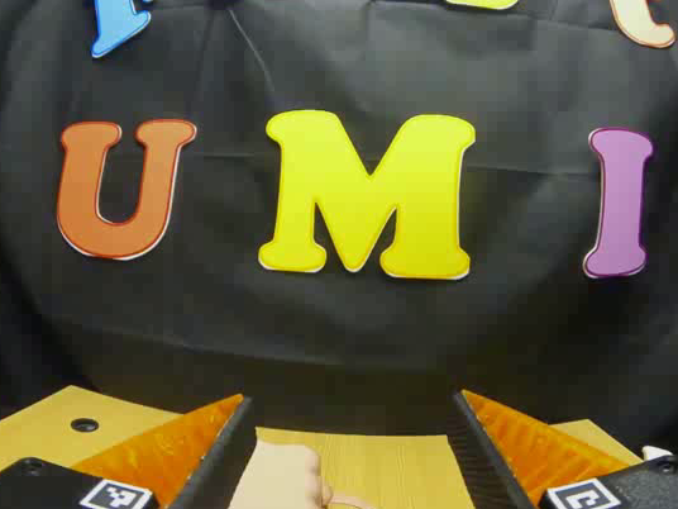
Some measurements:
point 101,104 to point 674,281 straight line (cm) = 115.8
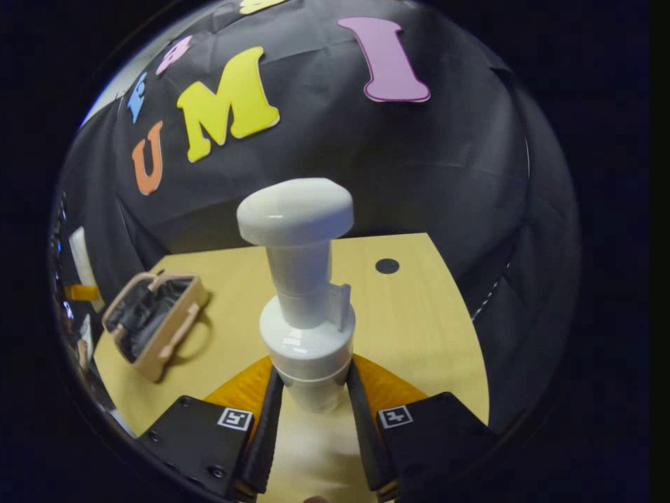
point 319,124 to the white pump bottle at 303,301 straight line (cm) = 58.2
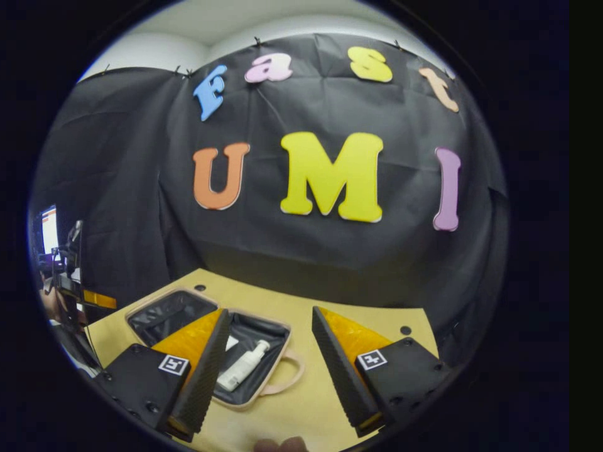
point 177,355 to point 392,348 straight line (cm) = 10.4
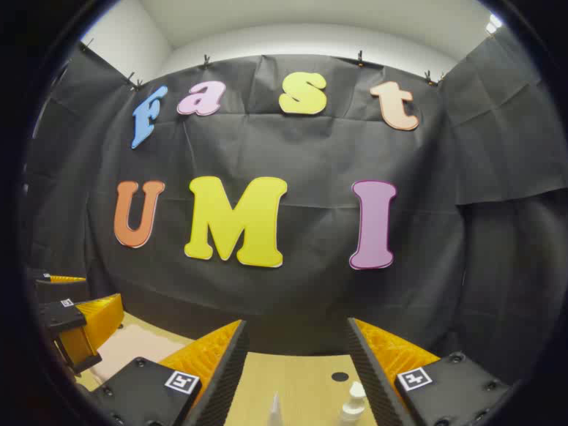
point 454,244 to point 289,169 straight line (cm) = 68.4
